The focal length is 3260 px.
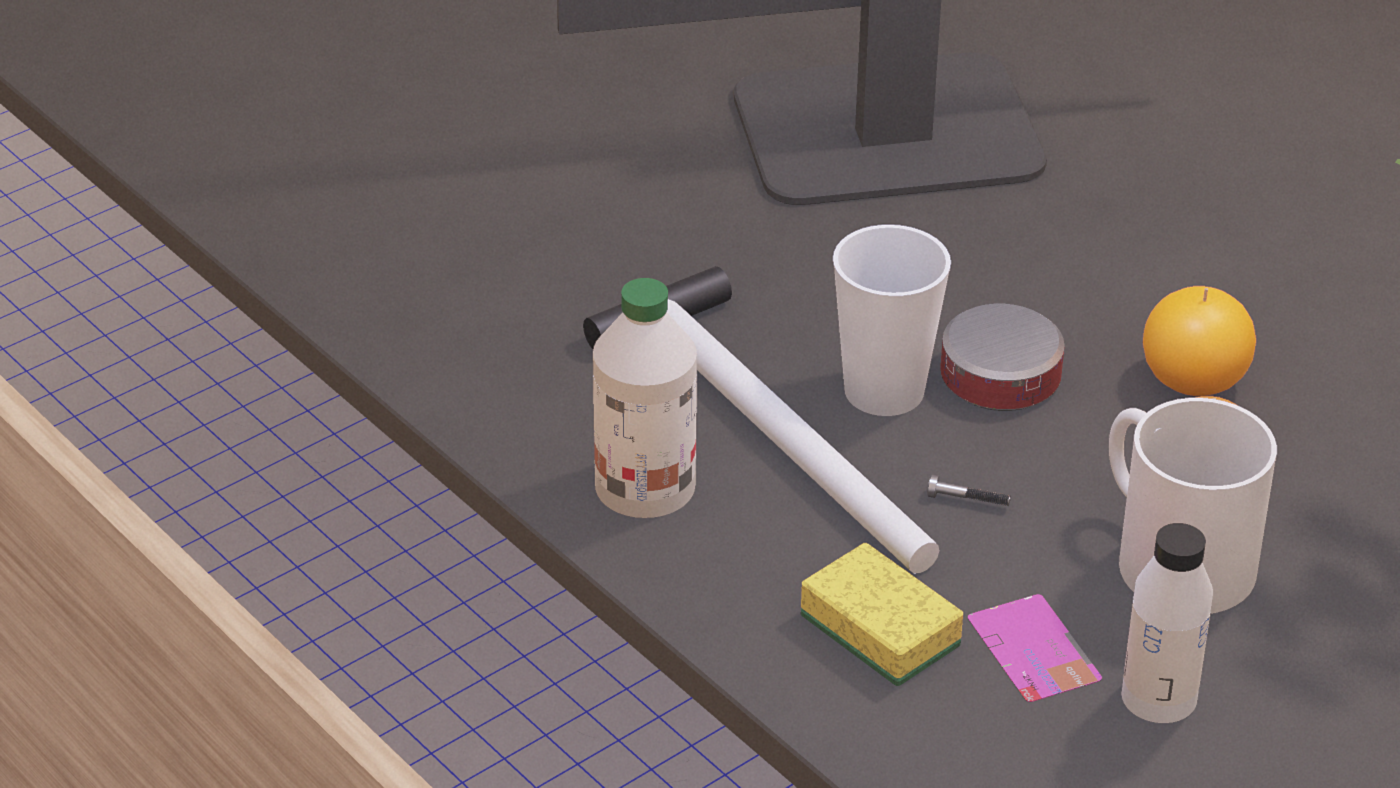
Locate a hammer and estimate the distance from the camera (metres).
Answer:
[782,420], 2.218 metres

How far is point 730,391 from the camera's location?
225.3 cm

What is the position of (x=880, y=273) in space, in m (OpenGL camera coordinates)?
(0.125, 0.084, -2.258)

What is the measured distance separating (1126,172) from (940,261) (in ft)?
1.049

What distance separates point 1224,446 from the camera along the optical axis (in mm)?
2125

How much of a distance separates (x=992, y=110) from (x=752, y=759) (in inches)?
25.89

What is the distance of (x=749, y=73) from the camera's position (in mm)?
2588

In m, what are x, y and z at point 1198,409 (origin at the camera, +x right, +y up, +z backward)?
(0.323, -0.010, -2.112)

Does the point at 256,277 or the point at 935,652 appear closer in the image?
the point at 935,652

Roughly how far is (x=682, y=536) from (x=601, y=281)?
284 mm

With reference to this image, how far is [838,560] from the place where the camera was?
210.1cm

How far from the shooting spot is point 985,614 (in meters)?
2.106

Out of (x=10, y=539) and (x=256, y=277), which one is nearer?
(x=10, y=539)

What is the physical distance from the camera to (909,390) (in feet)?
7.380

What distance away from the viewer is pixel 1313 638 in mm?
2093

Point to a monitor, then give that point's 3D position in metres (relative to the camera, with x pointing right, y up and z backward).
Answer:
[862, 106], at (0.124, 0.219, -2.477)

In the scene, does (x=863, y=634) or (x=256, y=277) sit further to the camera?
(x=256, y=277)

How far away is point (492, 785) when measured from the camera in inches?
111.53

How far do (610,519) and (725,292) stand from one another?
0.242m
